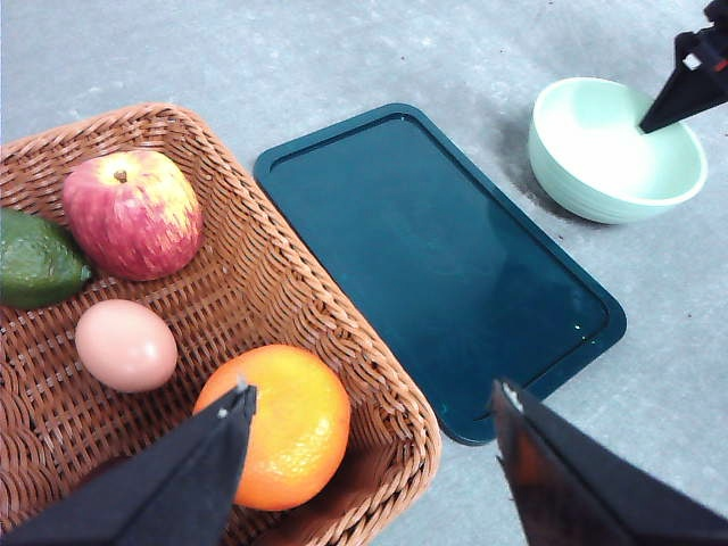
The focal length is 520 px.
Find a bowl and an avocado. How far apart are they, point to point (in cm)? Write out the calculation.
Bowl: pixel (612, 173), depth ≈ 44.9 cm
Avocado: pixel (43, 266), depth ≈ 28.4 cm
Offset across the image ≈ 39.4 cm
Depth offset = 44.9 - 28.4 = 16.5 cm
Distance = sqrt(offset across the image^2 + depth offset^2) = sqrt(39.4^2 + 16.5^2) = 42.7 cm
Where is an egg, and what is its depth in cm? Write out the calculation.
Location: (125, 344)
Opposite edges: (78, 322), (173, 369)
Size in the image = sqrt((173 - 78)^2 + (369 - 322)^2) = 106 px
Real size ≈ 5.5 cm
Depth = focal length * real size / size in the image = 520 * 5.5 / 106 = 27.0 cm
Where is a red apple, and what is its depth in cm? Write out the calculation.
Location: (130, 204)
Opposite edges: (114, 154), (155, 278)
Size in the image = sqrt((155 - 114)^2 + (278 - 154)^2) = 131 px
Real size ≈ 7.6 cm
Depth = focal length * real size / size in the image = 520 * 7.6 / 131 = 30.2 cm
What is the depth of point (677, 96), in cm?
41.0
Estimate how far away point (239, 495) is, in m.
0.233
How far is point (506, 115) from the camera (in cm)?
48.9
